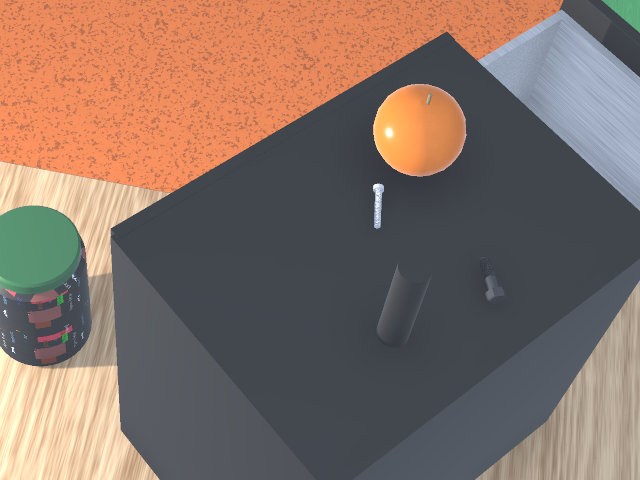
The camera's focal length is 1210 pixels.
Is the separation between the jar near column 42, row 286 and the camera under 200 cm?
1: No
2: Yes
2

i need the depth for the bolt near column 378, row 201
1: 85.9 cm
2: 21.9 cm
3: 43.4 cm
1

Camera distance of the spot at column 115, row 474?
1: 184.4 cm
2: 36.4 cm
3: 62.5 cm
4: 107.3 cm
4

